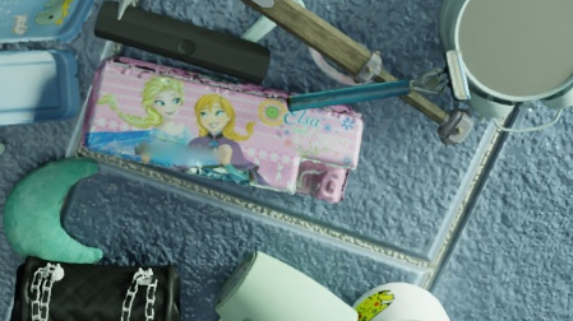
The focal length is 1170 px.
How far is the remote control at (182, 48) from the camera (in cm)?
97.1
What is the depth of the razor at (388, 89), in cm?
94.0
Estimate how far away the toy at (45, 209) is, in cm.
101.3
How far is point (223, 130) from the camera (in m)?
0.94
